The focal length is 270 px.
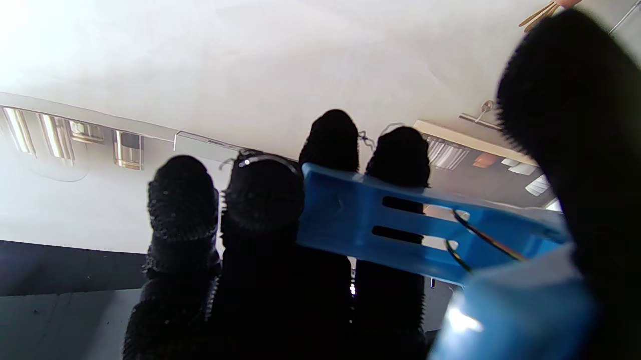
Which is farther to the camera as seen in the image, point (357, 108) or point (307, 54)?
point (357, 108)

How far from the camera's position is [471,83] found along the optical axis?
25.11 inches

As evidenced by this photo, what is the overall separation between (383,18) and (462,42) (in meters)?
0.187

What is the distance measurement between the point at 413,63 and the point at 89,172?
2.738 feet

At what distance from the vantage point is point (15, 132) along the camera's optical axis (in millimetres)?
603

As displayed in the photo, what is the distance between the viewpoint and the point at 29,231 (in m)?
0.807

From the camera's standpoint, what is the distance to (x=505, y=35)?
57.9cm

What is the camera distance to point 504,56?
60.6 centimetres

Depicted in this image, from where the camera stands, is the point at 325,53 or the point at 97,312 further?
the point at 97,312

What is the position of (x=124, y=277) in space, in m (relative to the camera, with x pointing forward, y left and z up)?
(2.030, 1.390, -0.737)

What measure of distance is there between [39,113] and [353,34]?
691 millimetres

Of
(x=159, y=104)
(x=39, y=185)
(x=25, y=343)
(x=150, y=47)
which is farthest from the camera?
(x=25, y=343)

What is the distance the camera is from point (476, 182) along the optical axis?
84.4cm

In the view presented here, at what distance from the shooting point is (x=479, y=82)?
0.638 metres

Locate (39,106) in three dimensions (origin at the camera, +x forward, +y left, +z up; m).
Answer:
(0.572, 0.578, 0.155)

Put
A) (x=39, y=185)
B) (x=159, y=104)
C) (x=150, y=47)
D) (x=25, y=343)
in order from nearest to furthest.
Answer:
1. (x=150, y=47)
2. (x=159, y=104)
3. (x=39, y=185)
4. (x=25, y=343)

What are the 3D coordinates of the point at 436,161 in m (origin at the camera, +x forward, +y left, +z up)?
(0.770, -0.353, 0.050)

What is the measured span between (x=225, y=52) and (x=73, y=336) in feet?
7.363

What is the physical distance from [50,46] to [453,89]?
2.757ft

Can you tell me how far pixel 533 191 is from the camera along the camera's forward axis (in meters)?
0.894

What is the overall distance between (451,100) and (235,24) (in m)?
0.516

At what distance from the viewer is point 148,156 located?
2.251 ft
